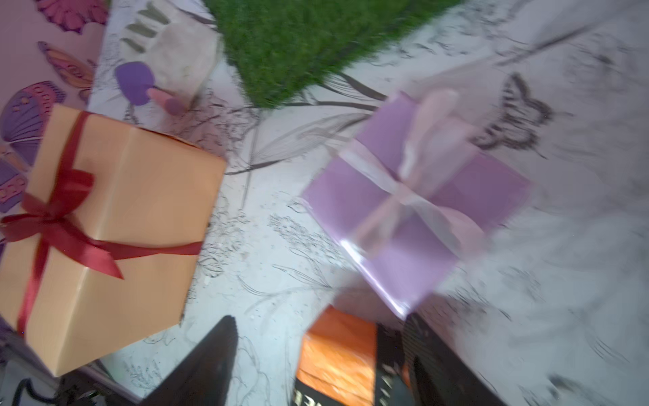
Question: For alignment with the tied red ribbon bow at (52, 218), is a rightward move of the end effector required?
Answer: no

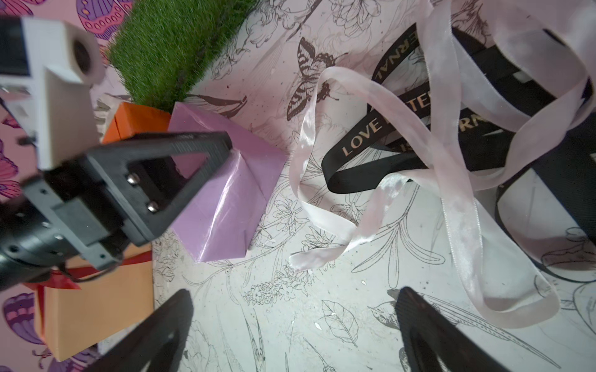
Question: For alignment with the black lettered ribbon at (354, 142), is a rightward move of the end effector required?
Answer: yes

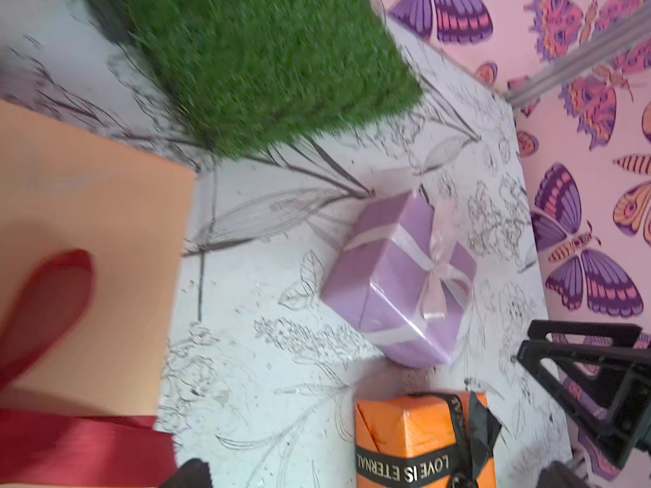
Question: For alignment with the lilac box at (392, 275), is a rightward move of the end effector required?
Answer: yes

